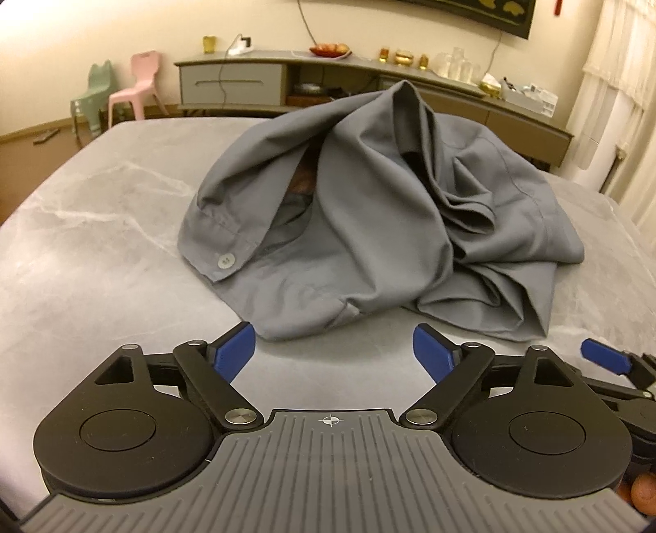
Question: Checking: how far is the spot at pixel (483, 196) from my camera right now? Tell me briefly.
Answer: Approximately 0.255 meters.

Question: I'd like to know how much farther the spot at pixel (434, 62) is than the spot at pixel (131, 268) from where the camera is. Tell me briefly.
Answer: Just about 1.221 meters.

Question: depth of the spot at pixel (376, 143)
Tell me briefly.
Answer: 0.224 meters from the camera.

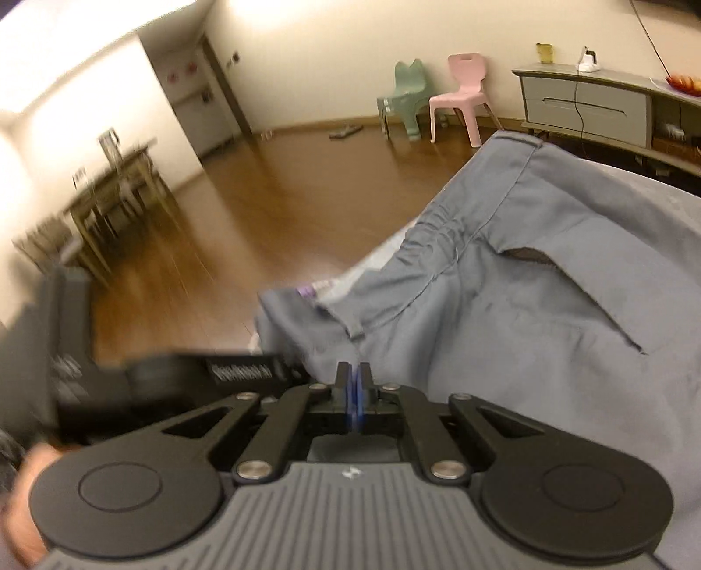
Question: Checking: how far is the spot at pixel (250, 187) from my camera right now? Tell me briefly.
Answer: Approximately 2.324 meters.

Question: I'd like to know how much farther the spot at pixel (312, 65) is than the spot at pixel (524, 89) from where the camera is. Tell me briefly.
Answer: Just about 1.469 meters.

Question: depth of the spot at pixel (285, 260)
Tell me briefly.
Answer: 1.323 meters from the camera.

